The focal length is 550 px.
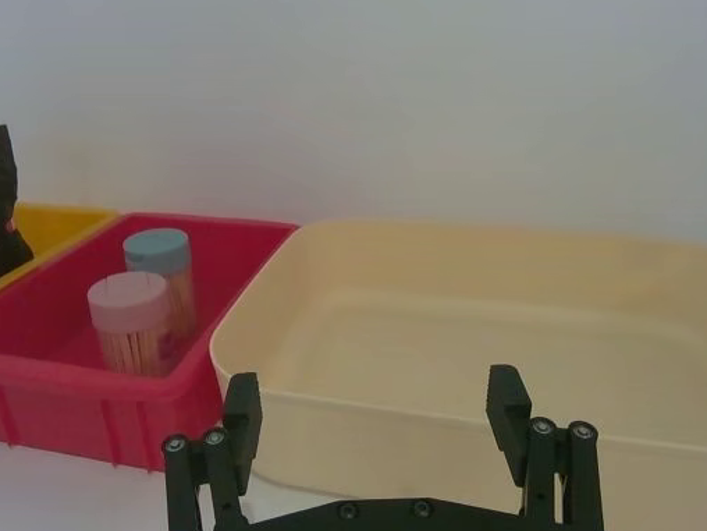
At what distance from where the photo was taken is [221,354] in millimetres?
308

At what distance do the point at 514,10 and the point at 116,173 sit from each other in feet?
1.338

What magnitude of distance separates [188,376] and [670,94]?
0.396m

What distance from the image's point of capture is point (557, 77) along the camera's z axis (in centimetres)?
42.5

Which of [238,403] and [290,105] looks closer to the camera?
[238,403]

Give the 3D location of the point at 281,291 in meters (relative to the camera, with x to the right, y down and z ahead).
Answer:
(-0.055, 0.020, 0.419)

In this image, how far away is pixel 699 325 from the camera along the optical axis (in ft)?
1.394

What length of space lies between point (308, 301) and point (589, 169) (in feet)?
0.854

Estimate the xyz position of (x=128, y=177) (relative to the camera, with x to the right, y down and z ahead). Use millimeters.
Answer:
(-232, -91, 561)

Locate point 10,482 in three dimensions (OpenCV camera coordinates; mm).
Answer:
(-201, 127, 316)

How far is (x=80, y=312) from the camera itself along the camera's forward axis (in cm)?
44.7

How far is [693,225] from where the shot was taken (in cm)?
45.7

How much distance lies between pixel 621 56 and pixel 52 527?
482mm

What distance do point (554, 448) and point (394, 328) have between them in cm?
31.9

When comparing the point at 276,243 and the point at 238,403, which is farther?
the point at 276,243

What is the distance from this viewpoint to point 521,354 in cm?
42.5

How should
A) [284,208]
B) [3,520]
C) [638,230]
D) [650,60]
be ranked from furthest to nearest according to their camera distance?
[284,208]
[638,230]
[650,60]
[3,520]

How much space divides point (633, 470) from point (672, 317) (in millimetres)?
240

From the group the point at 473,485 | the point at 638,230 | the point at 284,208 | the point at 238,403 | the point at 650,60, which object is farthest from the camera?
the point at 284,208

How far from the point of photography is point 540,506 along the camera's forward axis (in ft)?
0.420

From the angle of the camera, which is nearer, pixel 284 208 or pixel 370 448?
pixel 370 448

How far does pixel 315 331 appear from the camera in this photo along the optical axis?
0.455 metres

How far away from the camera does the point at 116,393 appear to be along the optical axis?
0.285 meters
